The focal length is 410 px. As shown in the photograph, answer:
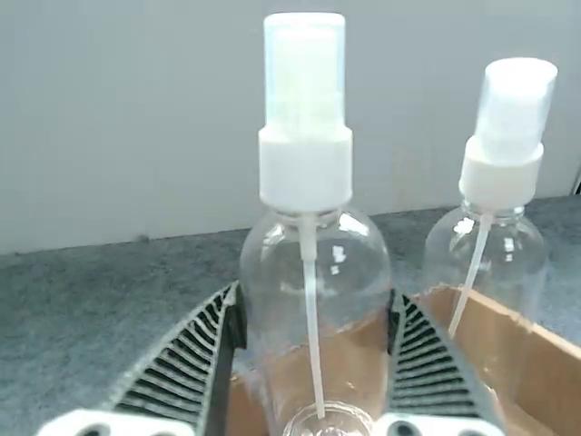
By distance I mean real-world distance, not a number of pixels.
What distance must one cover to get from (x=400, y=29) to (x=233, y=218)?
0.205 meters

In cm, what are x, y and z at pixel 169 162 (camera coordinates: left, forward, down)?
(10.7, 33.2, -4.6)

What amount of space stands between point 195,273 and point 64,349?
0.304 ft

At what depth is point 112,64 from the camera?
0.295 metres

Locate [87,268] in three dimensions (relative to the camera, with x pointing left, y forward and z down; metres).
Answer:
(0.160, 0.307, 0.037)

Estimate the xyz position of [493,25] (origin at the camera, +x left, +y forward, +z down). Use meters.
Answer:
(-0.154, 0.328, -0.154)

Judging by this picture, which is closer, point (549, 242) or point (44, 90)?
point (44, 90)

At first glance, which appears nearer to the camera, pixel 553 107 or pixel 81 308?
pixel 81 308

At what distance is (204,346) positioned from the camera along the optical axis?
3.87 inches

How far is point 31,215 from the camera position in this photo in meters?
0.329

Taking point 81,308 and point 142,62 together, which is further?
point 142,62

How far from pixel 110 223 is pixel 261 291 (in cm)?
27.8

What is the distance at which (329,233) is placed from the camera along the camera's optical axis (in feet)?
0.340

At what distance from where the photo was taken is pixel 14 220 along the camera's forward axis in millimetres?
328

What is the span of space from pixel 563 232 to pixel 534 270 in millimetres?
242

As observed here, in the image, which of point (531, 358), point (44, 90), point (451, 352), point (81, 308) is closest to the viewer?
point (451, 352)

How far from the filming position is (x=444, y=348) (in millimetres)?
96

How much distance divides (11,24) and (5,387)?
0.232 metres

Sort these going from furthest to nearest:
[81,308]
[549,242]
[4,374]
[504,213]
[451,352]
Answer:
1. [549,242]
2. [81,308]
3. [4,374]
4. [504,213]
5. [451,352]

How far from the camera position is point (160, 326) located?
0.246 metres

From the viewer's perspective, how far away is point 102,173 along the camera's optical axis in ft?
1.070

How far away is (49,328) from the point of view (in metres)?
0.247

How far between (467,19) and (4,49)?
0.340 meters
